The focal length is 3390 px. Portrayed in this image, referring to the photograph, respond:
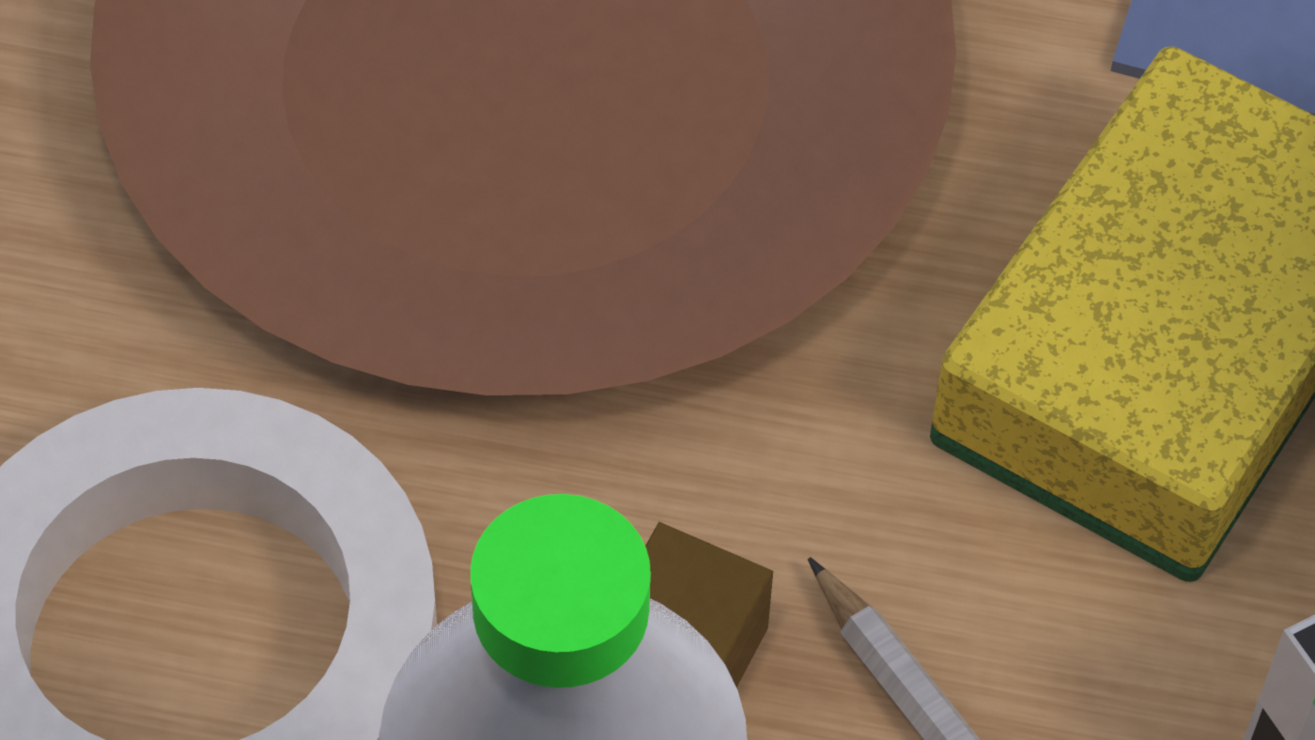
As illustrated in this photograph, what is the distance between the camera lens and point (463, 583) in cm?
80.4

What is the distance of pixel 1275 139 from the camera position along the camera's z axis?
0.831m

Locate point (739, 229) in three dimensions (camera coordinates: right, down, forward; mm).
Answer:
(21, -35, 849)

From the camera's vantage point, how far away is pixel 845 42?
2.877 feet

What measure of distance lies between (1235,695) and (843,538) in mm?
99

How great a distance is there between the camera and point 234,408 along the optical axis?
2.628ft

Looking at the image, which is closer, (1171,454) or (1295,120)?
(1171,454)

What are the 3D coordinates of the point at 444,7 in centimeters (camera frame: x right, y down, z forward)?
(-5.6, -9.5, 89.1)

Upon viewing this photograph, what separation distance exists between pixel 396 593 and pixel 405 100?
0.156 m

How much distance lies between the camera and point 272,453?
79.5 centimetres

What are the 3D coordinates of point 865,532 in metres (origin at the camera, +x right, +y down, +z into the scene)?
(0.050, 0.039, 0.813)

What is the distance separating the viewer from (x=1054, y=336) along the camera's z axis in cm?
79.9

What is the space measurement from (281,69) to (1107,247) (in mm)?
221

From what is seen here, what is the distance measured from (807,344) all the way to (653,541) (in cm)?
8.7

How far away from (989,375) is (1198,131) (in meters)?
0.090

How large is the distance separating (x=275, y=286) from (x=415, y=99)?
0.076 m

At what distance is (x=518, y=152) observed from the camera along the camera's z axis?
0.866m

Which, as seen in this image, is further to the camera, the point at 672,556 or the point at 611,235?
the point at 611,235

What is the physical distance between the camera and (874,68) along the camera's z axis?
2.850 ft

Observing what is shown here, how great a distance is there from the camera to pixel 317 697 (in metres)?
0.761
